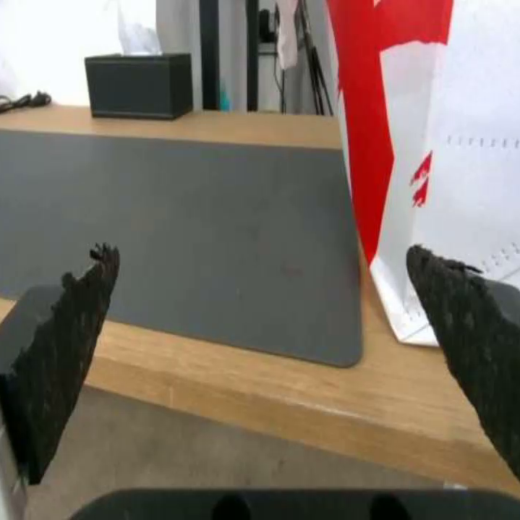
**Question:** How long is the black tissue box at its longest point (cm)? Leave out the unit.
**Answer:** 22.9

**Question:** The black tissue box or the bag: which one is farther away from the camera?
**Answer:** black tissue box

